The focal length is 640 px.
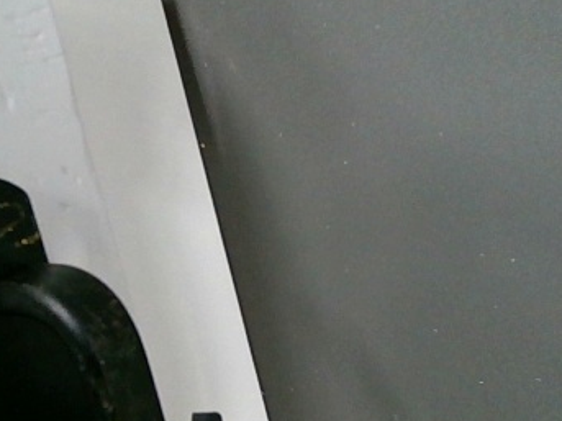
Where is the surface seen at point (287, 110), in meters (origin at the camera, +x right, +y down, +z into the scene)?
(0.002, -0.041, 0.268)

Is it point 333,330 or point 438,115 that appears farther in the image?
point 333,330

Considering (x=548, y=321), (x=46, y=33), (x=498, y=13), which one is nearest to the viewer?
(x=46, y=33)

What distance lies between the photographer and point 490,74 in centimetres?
23.5

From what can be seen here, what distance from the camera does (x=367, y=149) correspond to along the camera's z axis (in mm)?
260

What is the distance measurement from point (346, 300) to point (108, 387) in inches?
6.89

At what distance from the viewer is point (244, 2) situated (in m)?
0.261

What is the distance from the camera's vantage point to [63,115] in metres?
0.170

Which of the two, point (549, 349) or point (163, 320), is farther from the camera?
point (549, 349)

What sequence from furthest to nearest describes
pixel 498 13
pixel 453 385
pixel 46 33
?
pixel 453 385 → pixel 498 13 → pixel 46 33

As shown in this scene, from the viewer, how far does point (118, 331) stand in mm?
128

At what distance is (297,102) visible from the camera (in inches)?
10.45

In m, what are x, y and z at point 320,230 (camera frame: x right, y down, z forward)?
(0.016, 0.009, 0.279)

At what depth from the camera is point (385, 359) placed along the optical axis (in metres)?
0.285

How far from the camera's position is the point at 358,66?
0.827ft

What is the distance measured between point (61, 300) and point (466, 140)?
0.557 ft

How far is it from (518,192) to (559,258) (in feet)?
0.095

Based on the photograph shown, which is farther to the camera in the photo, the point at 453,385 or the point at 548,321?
the point at 453,385

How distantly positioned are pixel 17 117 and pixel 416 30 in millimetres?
148

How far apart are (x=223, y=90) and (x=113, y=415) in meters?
0.182

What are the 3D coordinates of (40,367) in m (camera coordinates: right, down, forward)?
(-0.053, 0.035, 0.134)

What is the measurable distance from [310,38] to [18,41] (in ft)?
0.414

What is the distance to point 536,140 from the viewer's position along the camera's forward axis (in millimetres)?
236
